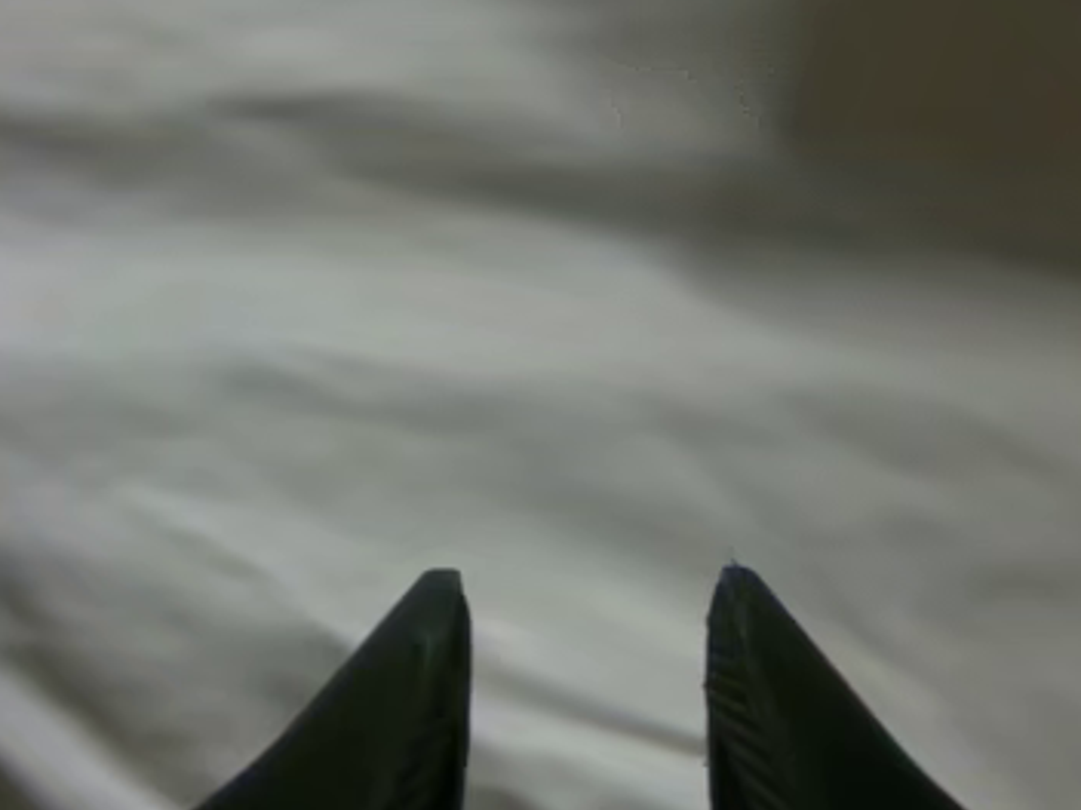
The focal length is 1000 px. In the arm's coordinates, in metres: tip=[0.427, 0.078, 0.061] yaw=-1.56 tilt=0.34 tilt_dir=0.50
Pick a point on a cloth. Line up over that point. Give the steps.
Cloth: pixel (538, 197)
Going straight down, the gripper lands at: (664, 438)
Gap right in the image ≈ -0.021 m
Gap up in the image ≈ 0.040 m
Image right, in the arm's axes = (cos(yaw), sin(yaw)) = (cos(-1.56), sin(-1.56)) = (0.011, -1.000)
Image up, in the arm's axes = (-sin(yaw), cos(yaw)) = (1.000, 0.011)
Move = gap right × image right + gap up × image up = -0.021 × (0.011, -1.000) + 0.040 × (1.000, 0.011) = (0.040, 0.021) m
Goal = tip + move = (0.427, 0.078) + (0.040, 0.021) = (0.467, 0.099) m
Length of the move = √(0.040² + 0.021²) = 0.045 m
Already lined up (within 0.02 m)? 0.045 ≥ 0.02, so no
